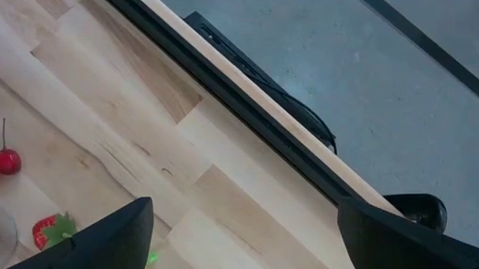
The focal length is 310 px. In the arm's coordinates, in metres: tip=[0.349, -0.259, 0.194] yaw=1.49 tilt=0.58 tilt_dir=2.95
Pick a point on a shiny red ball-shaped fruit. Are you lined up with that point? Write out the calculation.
Shiny red ball-shaped fruit: at (6, 159)
Going straight down, the gripper lands at: (221, 220)
Gap right in the picture ≈ -0.198 m
Gap up in the picture ≈ 0.051 m
Picture right, in the arm's axes = (cos(yaw), sin(yaw)) = (cos(1.49), sin(1.49)) = (0.081, 0.997)
Picture up, in the arm's axes = (-sin(yaw), cos(yaw)) = (-0.997, 0.081)
Move = gap right × picture right + gap up × picture up = -0.198 × (0.081, 0.997) + 0.051 × (-0.997, 0.081) = (-0.067, -0.193) m
New position = tip + move = (0.349, -0.259) + (-0.067, -0.193) = (0.282, -0.452) m
Length of the move = √((-0.067)² + (-0.193)²) = 0.204 m
Lined up (within 0.02 m)? 0.204 ≥ 0.02, so no
